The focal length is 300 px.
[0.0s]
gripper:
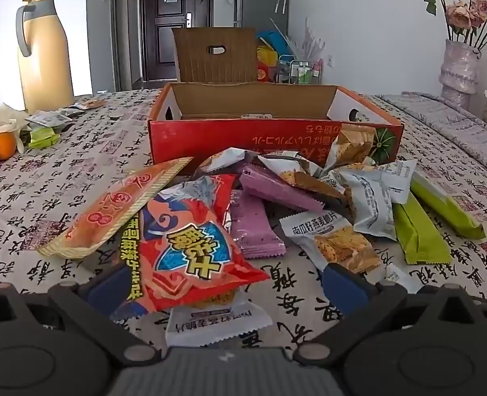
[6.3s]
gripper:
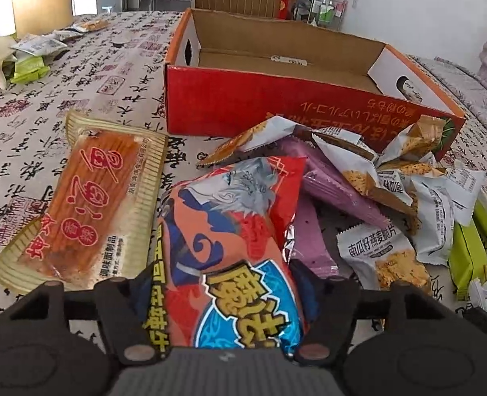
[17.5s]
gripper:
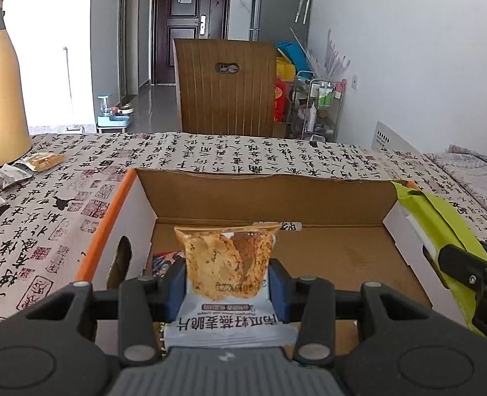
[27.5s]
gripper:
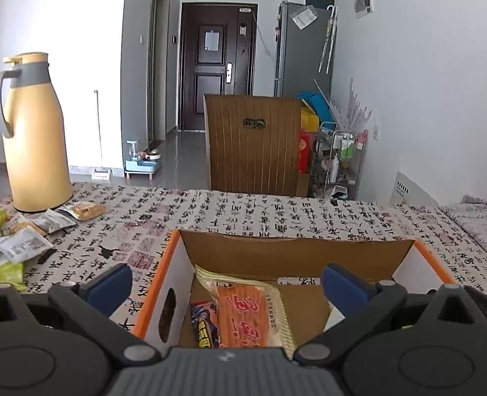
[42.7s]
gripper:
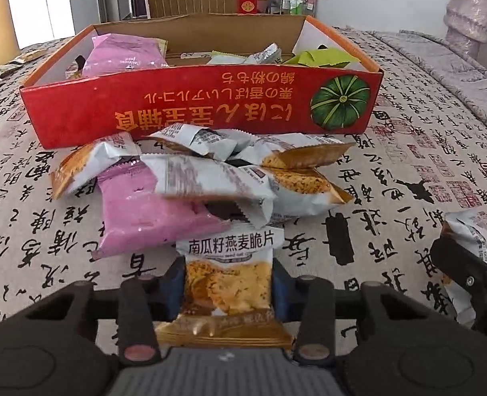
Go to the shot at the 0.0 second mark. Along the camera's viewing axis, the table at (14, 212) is 269 mm out.
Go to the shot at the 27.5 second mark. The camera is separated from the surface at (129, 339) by 62 mm.
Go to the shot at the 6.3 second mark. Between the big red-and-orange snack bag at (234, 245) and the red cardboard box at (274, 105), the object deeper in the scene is the red cardboard box.
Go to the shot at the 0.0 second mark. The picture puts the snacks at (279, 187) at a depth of 251 mm.
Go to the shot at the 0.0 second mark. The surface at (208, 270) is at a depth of 167 mm.
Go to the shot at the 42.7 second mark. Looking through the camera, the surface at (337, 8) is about 1445 mm away.
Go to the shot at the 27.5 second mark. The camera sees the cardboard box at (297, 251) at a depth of 369 mm.
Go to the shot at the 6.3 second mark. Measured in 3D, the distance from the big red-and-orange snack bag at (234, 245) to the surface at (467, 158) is 400 mm.
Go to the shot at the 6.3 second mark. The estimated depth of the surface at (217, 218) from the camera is 139 mm.
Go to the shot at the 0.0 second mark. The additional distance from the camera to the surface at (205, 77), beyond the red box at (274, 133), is 902 mm.
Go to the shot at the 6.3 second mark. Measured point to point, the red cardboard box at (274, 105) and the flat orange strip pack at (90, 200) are 167 mm apart.
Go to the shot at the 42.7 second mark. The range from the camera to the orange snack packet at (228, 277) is 137 mm.
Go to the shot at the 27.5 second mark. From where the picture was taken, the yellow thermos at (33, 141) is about 449 mm away.
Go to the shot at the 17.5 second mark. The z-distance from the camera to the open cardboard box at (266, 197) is 327 mm.
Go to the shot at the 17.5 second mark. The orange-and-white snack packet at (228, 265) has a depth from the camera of 146 mm.
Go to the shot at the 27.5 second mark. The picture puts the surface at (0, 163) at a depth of 2626 mm.
